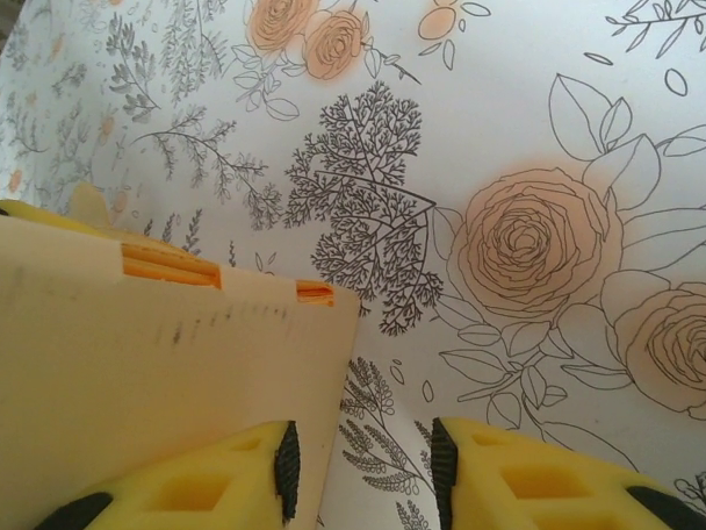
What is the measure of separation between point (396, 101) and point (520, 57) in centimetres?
3.9

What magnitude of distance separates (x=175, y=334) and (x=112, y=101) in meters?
0.25

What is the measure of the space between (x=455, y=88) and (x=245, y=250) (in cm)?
9.5

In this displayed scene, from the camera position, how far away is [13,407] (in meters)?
0.05

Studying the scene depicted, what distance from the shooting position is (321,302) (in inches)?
4.78

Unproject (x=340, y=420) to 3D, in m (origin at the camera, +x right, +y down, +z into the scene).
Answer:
(-0.004, 0.046, 0.135)

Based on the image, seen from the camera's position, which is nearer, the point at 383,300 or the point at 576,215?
the point at 576,215

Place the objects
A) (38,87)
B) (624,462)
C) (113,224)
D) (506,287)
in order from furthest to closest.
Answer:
(38,87)
(113,224)
(506,287)
(624,462)

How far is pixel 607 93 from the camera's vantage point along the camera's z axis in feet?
0.35

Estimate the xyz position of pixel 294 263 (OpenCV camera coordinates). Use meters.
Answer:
(-0.020, -0.001, 0.158)

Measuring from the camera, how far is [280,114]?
17.7cm

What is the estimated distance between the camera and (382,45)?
15.3 cm

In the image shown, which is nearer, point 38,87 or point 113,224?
point 113,224

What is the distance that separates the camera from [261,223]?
0.564 feet

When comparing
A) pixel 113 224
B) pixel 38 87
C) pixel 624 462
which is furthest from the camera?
pixel 38 87

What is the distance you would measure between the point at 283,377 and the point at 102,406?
0.05 meters

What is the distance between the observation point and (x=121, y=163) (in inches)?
9.75

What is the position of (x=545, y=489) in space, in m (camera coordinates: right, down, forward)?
(0.031, 0.036, 0.071)

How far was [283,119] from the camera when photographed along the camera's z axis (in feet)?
0.58

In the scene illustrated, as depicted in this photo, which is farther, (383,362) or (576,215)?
(383,362)

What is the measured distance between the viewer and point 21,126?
35.7 cm

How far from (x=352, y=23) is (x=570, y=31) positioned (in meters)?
0.08

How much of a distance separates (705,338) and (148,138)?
0.24 meters
